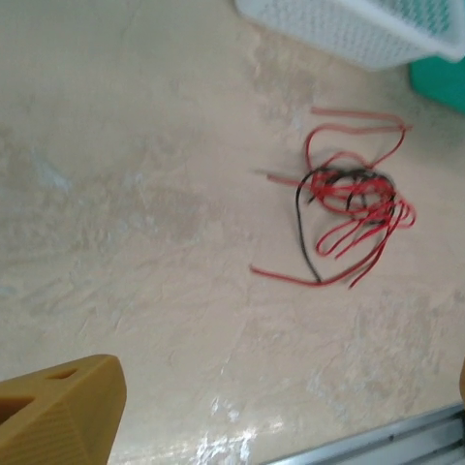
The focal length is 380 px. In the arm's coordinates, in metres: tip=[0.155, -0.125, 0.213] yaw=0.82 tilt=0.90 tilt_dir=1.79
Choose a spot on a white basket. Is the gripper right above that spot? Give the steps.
White basket: at (379, 34)
Spot straight below the gripper: (116, 339)
Gap right in the picture ≈ 0.187 m
Gap up in the picture ≈ 0.279 m
Picture right, in the arm's axes = (cos(yaw), sin(yaw)) = (cos(0.82), sin(0.82)) = (0.682, 0.731)
Picture up, in the arm's axes = (-sin(yaw), cos(yaw)) = (-0.731, 0.682)
Move = gap right × picture right + gap up × picture up = 0.187 × (0.682, 0.731) + 0.279 × (-0.731, 0.682) = (-0.076, 0.327) m
Goal = tip + move = (0.155, -0.125) + (-0.076, 0.327) = (0.079, 0.202) m
Length of the move = √((-0.076)² + 0.327²) = 0.336 m
Lined up (within 0.02 m)? 0.336 ≥ 0.02, so no
